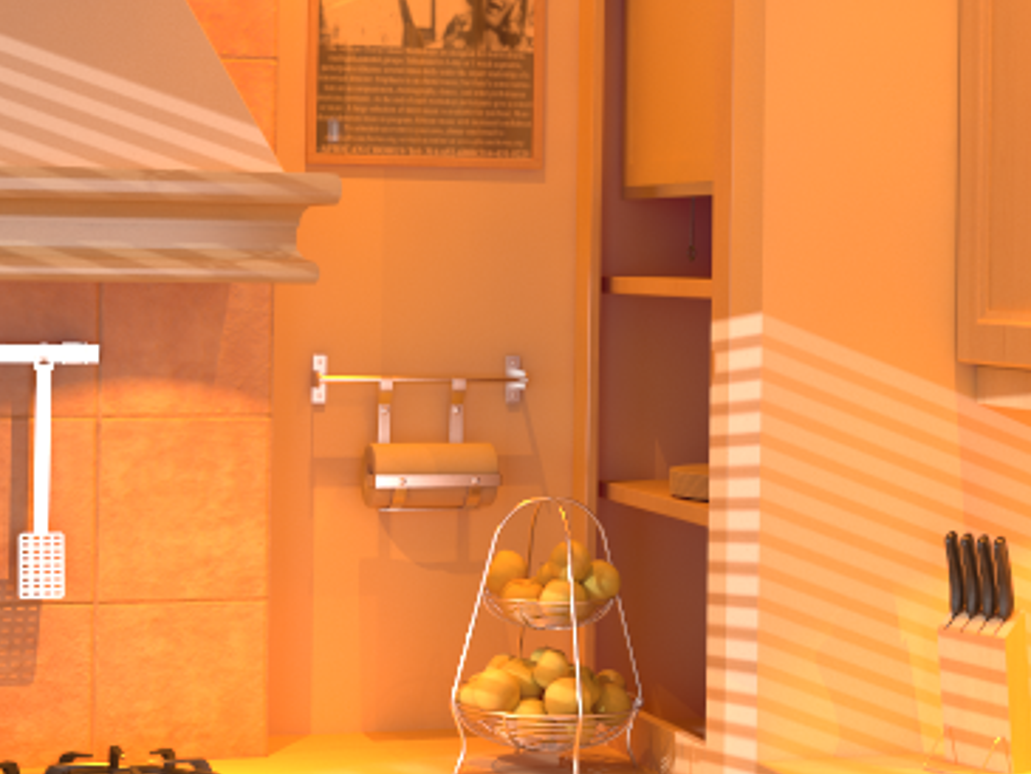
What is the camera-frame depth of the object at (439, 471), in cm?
365.4
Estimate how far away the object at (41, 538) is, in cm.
336.5
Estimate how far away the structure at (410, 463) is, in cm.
366.7
